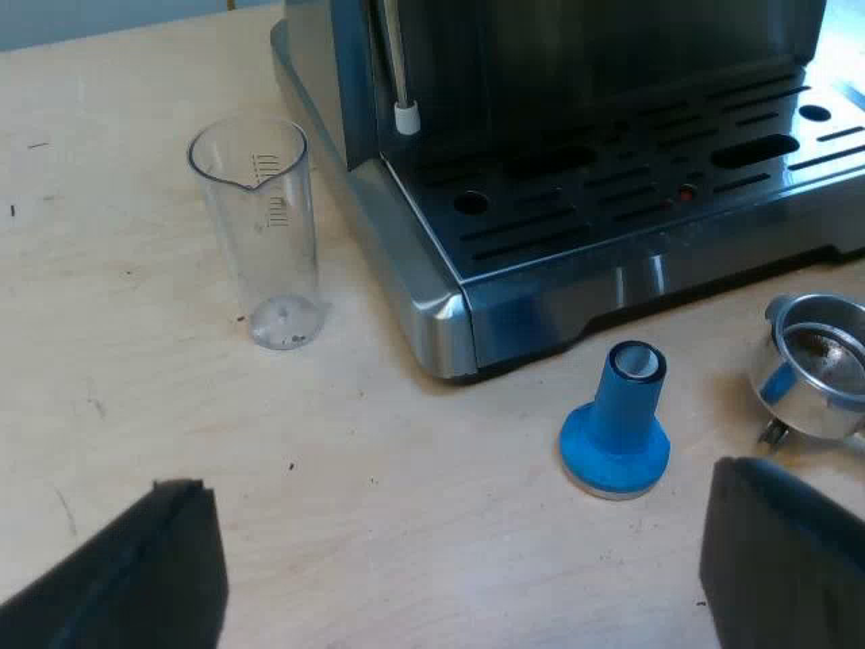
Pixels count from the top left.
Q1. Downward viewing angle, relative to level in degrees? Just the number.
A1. 47

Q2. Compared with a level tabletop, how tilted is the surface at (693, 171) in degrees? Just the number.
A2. 0

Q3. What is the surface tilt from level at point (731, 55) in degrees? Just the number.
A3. 86

